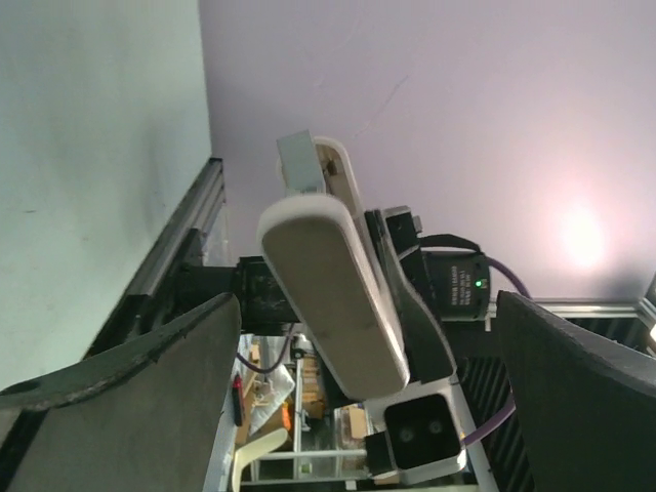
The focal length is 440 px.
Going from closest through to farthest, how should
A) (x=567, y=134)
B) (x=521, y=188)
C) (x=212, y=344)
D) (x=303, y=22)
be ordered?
(x=212, y=344), (x=303, y=22), (x=567, y=134), (x=521, y=188)

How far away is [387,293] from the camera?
19.6 centimetres

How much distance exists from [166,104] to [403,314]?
38.9 cm

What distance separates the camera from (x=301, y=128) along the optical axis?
0.740 m

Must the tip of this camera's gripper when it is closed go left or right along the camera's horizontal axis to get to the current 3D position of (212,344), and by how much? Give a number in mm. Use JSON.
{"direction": "left", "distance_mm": 46}

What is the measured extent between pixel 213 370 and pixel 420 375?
146 mm

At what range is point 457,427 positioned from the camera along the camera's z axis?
0.251 meters

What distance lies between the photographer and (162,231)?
0.506 meters

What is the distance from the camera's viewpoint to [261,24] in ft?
2.161

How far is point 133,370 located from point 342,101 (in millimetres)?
683

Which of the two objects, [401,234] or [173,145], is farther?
[173,145]

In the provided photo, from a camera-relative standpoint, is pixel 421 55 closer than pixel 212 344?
No

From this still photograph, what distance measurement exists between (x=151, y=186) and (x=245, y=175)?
1.124 ft

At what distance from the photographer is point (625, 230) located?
846 millimetres

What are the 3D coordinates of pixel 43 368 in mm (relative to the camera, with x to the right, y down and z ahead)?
(-167, 72, 276)

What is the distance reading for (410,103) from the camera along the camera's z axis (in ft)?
2.354

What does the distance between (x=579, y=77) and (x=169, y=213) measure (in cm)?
67.1

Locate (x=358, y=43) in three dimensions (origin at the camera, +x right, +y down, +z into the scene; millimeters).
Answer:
(47, -310, 673)

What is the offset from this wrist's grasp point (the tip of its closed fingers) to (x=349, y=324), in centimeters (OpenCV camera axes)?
(-0.6, 0.9, 0.7)

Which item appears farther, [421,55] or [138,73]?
[421,55]

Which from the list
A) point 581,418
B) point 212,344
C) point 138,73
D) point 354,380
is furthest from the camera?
point 138,73

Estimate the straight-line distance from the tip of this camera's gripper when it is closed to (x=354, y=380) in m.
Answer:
0.046

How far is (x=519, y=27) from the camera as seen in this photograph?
65.9 centimetres

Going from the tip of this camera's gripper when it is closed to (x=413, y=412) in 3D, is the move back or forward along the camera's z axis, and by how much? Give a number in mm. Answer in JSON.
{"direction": "forward", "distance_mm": 115}

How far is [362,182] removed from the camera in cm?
78.8

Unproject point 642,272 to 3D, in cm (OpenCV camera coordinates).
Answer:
(69.4, 5.8, 90.2)

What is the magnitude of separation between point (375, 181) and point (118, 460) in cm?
73.4
